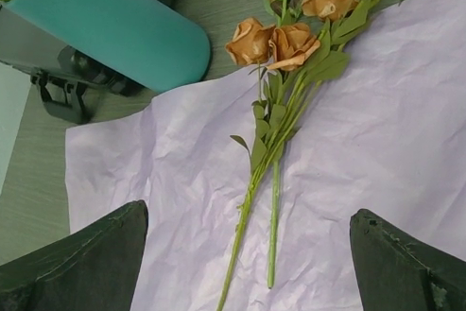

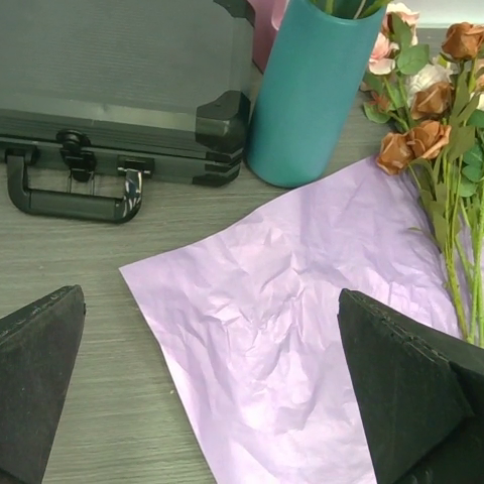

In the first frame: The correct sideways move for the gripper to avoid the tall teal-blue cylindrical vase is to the right.
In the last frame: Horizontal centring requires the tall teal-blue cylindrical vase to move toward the left.
